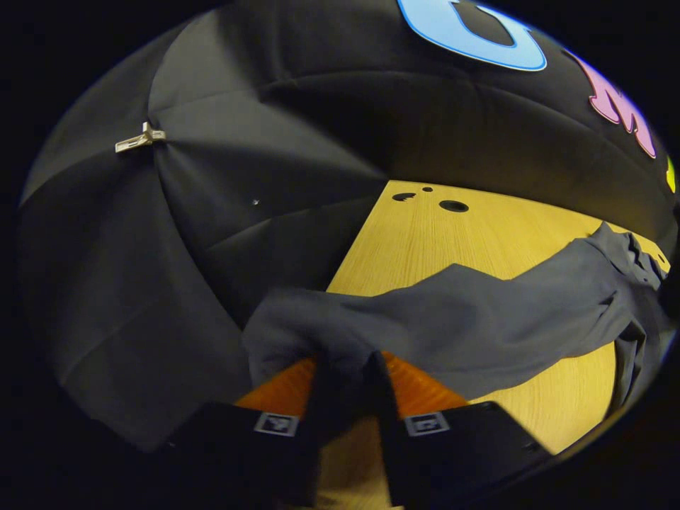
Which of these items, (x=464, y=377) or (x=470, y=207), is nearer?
(x=464, y=377)

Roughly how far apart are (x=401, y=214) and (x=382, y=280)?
0.574 ft

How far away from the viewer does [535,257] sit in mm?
225

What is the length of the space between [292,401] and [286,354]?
6.0 centimetres

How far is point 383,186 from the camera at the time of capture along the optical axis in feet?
1.62

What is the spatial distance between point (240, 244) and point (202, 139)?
0.26 m

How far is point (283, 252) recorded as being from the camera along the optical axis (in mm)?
476

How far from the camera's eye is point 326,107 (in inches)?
13.69

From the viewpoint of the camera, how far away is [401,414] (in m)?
0.07

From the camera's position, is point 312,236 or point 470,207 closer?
point 470,207

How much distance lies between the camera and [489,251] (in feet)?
0.82

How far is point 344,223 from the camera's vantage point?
49.9cm

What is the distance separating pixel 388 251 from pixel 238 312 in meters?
0.36

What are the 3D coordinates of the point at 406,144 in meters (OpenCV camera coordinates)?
(0.131, -0.254, 0.394)

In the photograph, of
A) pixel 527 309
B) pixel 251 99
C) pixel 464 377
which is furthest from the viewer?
pixel 251 99

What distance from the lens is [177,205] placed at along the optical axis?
0.35m

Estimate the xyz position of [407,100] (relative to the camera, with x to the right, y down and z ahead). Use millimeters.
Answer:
(117, -316, 304)

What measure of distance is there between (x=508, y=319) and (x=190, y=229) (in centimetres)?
50.8

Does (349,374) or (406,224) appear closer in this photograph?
(349,374)

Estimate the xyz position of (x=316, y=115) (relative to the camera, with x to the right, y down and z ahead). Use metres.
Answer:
(-0.049, -0.311, 0.367)

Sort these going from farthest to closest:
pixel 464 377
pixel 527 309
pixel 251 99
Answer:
1. pixel 251 99
2. pixel 527 309
3. pixel 464 377

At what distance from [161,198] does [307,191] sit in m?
0.31

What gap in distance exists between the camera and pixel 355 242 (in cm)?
29.8
